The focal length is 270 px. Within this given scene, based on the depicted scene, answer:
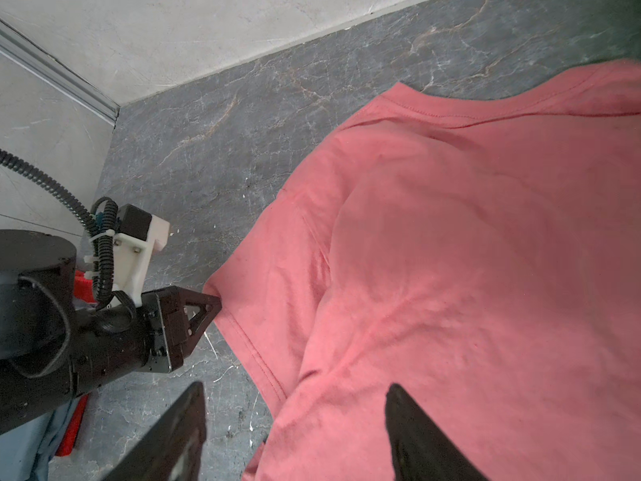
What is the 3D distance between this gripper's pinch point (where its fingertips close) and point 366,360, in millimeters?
134

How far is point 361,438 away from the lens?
0.202m

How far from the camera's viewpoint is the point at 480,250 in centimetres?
21.6

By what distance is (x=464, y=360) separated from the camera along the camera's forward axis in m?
0.196

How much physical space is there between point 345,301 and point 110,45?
57.7 centimetres

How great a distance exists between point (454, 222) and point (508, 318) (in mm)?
73

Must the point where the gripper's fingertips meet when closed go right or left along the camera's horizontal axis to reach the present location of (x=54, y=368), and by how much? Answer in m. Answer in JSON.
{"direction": "left", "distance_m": 0.157}

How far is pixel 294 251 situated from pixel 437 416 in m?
0.186

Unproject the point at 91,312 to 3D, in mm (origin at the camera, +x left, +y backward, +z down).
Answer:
(187, -203, 54)

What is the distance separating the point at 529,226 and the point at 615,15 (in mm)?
192

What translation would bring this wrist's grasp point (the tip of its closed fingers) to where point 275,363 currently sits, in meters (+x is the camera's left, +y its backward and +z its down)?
(0.039, -0.186, 0.070)

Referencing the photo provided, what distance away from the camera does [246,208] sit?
1.144 feet

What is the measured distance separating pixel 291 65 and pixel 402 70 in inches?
6.24

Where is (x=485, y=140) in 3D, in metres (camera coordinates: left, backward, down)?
(-0.147, -0.257, -0.084)

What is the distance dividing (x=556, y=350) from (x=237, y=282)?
0.287m

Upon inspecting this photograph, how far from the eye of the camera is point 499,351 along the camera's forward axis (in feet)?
0.633

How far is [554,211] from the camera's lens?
21.8 centimetres

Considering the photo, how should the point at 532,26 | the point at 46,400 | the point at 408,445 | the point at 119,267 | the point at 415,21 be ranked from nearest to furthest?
the point at 408,445 < the point at 46,400 < the point at 119,267 < the point at 532,26 < the point at 415,21

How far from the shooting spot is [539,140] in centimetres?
24.1

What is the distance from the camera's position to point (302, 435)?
0.217 meters

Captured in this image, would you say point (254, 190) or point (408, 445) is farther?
point (254, 190)

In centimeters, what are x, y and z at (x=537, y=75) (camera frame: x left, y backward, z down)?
(-19.3, -26.2, -13.9)

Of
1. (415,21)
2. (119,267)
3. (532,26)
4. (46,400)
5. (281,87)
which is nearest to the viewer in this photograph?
(46,400)

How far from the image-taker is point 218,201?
370 millimetres

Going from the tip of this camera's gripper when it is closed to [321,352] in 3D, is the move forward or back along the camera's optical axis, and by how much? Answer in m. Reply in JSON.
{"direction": "forward", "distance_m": 0.130}

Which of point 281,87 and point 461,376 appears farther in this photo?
point 281,87

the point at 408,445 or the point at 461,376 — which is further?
the point at 461,376
